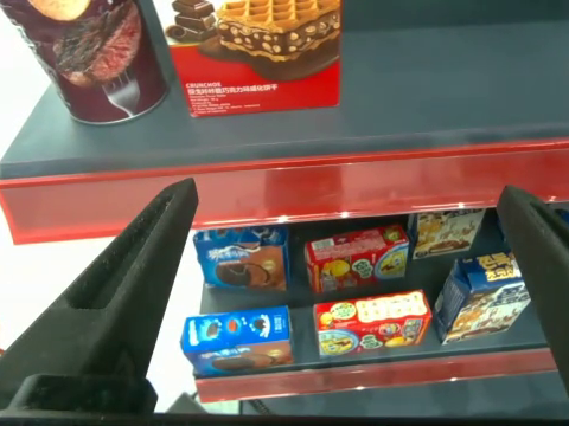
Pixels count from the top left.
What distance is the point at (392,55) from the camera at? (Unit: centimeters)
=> It's roughly 25.0 cm from the lens.
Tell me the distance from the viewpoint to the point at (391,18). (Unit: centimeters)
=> Close to 28.3 cm.
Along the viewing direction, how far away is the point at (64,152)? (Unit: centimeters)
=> I'd say 20.8 cm.
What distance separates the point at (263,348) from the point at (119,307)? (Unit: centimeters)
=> Looks like 34.2 cm.
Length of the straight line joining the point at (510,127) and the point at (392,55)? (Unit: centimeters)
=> Close to 9.0 cm.
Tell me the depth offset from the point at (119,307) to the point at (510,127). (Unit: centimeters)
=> The point at (510,127) is farther by 12.2 cm.
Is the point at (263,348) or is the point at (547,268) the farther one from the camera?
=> the point at (263,348)
